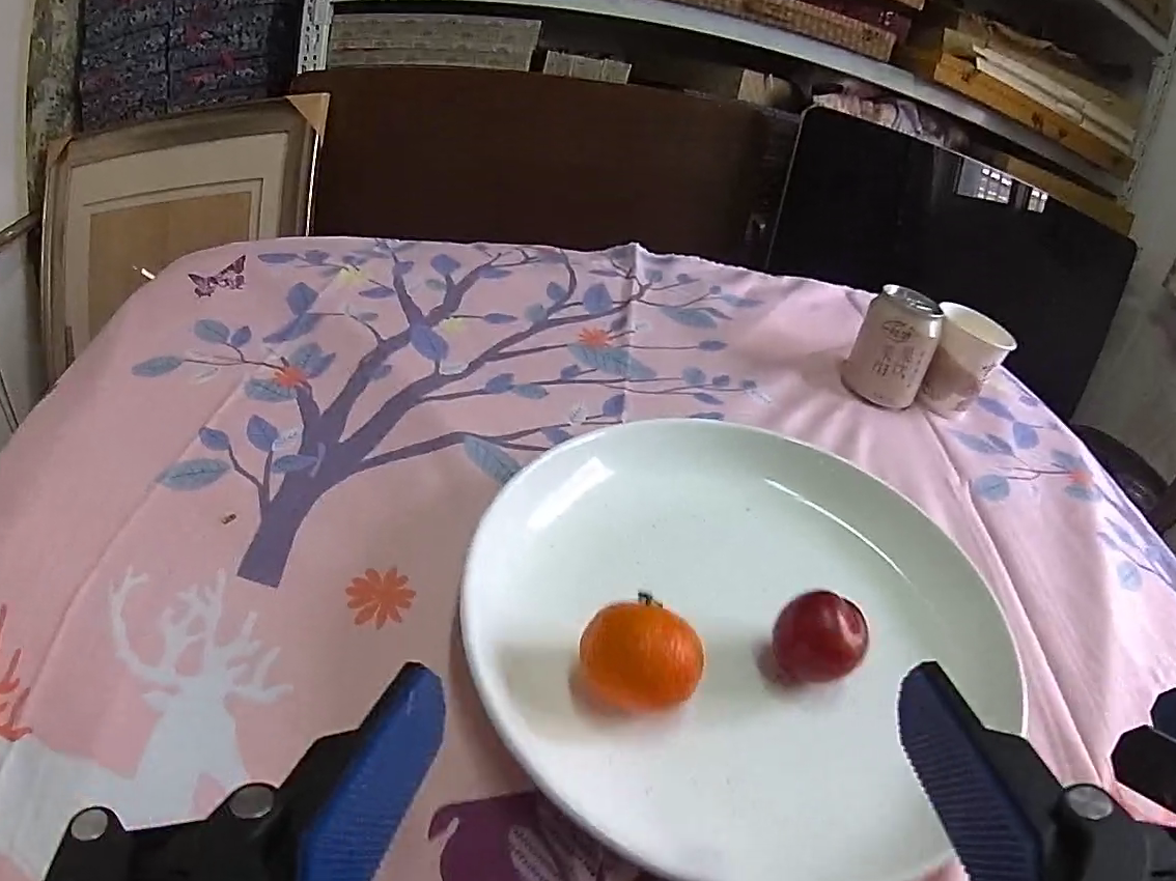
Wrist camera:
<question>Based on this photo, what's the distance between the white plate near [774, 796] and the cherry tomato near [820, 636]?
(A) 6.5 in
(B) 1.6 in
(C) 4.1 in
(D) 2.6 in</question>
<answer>(D) 2.6 in</answer>
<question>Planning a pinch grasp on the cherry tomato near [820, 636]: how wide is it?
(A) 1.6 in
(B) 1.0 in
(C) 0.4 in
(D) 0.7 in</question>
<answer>(A) 1.6 in</answer>
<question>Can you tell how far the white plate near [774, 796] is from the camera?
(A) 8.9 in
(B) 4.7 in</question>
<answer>(A) 8.9 in</answer>
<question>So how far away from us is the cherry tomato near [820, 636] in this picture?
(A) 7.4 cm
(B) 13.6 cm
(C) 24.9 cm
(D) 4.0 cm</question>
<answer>(C) 24.9 cm</answer>
